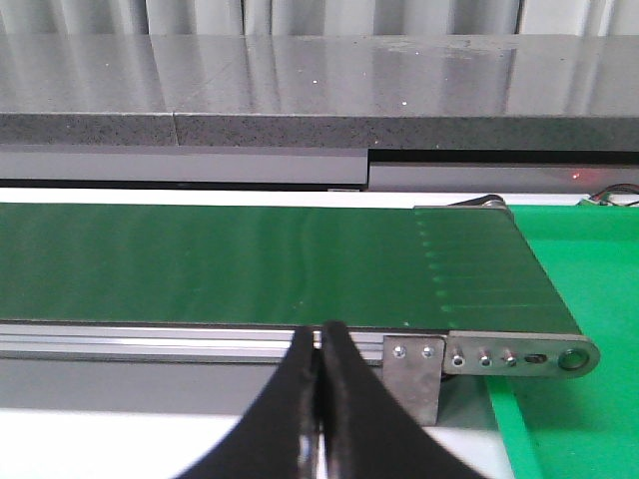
### The gripper tips — how far from the metal bracket at (411,364)?
0.176 metres.

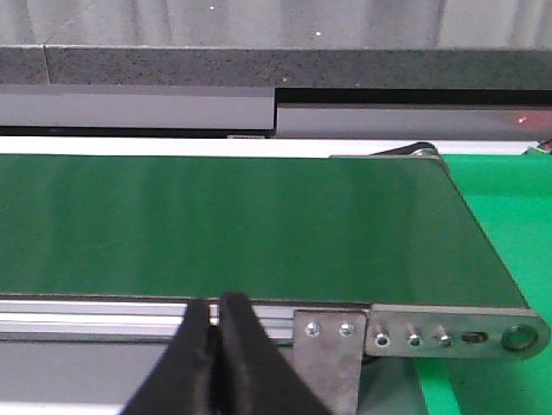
### The gripper tips — how far from the metal bracket?
0.173 metres.

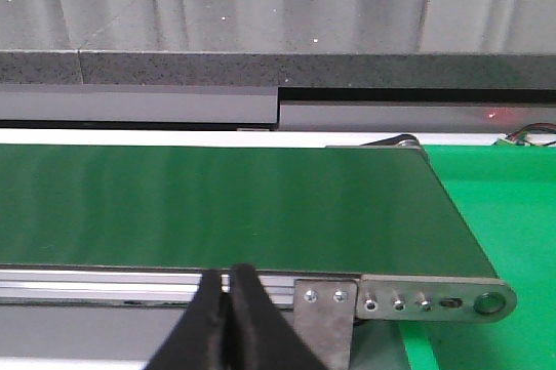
### The gripper tips — how far from the metal bracket at (324,303)?
0.174 metres.

